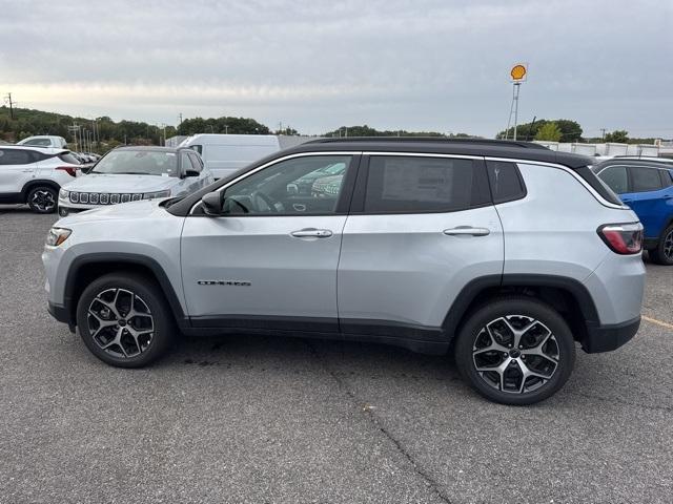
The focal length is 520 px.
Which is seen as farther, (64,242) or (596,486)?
(64,242)

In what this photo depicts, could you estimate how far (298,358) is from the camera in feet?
14.3

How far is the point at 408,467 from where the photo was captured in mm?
2908

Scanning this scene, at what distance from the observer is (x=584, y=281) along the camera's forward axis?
338 cm

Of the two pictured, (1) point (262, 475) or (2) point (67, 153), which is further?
(2) point (67, 153)

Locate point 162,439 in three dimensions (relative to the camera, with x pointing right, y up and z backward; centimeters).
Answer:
(-106, -114, -313)

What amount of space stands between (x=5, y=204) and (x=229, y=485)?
504 inches

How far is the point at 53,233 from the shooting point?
13.5 ft

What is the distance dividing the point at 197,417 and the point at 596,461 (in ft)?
8.06

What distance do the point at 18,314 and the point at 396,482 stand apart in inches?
174

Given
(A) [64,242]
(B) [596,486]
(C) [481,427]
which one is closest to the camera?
(B) [596,486]

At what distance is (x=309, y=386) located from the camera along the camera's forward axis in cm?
384

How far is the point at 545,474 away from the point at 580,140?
74375 mm

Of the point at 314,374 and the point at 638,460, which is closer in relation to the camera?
the point at 638,460

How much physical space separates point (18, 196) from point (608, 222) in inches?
524

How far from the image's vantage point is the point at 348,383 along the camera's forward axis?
12.8ft

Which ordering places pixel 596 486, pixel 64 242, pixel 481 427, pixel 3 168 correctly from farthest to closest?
pixel 3 168 → pixel 64 242 → pixel 481 427 → pixel 596 486

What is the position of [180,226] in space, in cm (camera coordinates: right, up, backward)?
(-116, 19, -385)

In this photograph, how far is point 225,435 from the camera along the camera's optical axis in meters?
3.19

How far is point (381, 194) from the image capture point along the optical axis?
3.67m

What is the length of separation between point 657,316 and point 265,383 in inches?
177

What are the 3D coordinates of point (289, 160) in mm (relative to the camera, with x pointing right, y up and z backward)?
(-347, 683, -3836)

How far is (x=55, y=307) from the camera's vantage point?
4.08m
